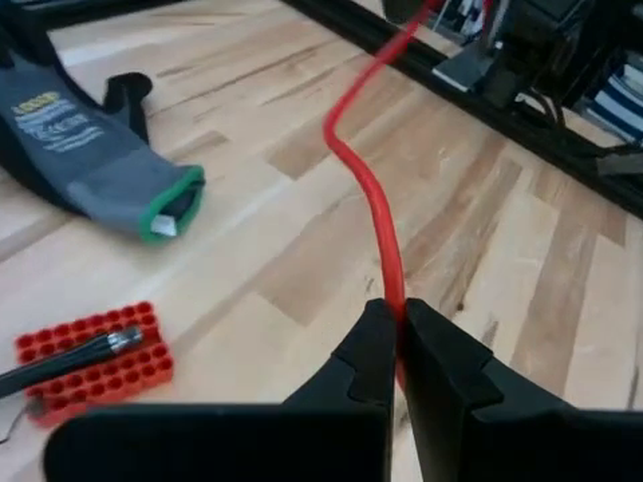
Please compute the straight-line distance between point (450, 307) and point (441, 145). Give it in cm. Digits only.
21.4
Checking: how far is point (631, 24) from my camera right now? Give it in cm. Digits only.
70.4
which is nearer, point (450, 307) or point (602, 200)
point (450, 307)
